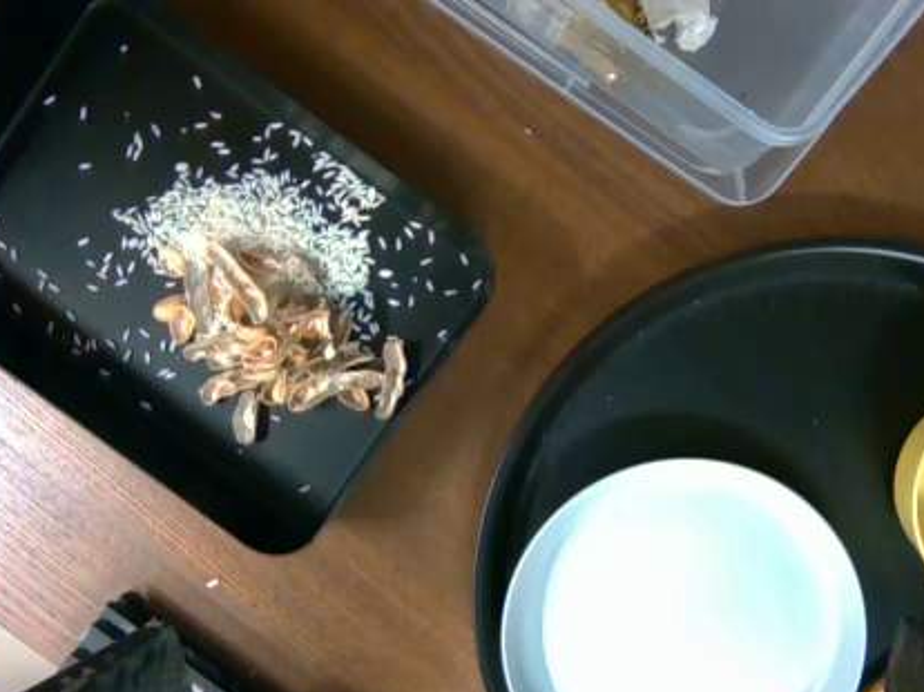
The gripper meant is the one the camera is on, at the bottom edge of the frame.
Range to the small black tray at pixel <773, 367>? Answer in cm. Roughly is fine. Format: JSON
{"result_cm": 38}
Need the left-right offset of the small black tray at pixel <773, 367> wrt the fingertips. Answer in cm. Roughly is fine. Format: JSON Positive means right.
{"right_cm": 12}
